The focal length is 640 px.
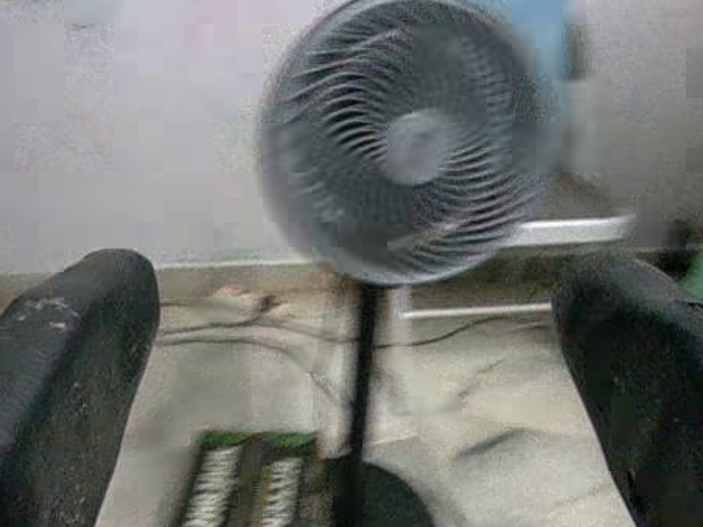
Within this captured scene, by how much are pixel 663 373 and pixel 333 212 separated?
1.578ft

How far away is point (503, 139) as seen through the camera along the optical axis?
1.837ft

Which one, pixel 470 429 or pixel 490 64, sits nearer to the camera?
pixel 490 64

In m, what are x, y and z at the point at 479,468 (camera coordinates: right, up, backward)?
(0.213, -0.343, -1.078)

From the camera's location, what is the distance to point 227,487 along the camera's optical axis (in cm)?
85.0

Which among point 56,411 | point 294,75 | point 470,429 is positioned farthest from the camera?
point 470,429

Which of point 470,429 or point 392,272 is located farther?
point 470,429

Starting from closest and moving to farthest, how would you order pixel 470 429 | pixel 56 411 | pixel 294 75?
pixel 56 411 → pixel 294 75 → pixel 470 429

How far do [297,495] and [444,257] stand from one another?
0.436 m

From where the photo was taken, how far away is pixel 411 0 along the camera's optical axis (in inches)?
20.09

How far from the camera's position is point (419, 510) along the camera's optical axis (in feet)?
3.198

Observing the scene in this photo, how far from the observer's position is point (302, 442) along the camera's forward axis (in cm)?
90.2

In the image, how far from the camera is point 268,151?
0.516 meters

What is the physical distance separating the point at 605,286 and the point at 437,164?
0.467 metres

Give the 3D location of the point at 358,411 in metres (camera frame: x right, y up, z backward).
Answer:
(0.008, -0.188, -0.812)

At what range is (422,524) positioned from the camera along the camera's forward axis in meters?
0.956

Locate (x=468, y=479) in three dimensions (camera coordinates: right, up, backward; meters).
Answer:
(0.191, -0.355, -1.058)

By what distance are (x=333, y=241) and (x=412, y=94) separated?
142mm

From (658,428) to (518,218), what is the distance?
1.703ft

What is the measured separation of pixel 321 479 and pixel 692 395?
33.95 inches

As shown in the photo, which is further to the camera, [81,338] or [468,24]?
[468,24]

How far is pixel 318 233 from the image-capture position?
545 millimetres

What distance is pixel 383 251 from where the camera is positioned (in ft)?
1.851
